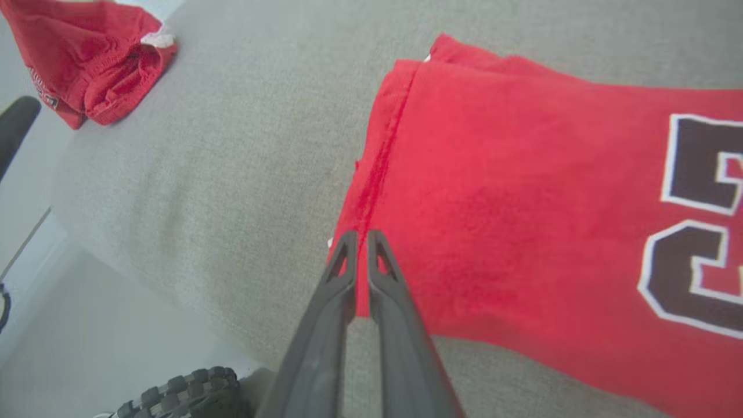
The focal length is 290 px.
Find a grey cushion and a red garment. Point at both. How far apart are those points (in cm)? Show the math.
Grey cushion: at (199, 193), depth ≈ 25.9 cm
Red garment: at (545, 186), depth ≈ 13.4 cm
Difference across the image ≈ 24.1 cm
Depth difference = 25.9 - 13.4 = 12.5 cm
Distance = √(difference across the image² + depth difference²) = √(24.1² + 12.5²) = 27.1 cm
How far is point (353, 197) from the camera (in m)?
0.160
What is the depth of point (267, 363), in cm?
19.8
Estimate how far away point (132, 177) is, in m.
0.306
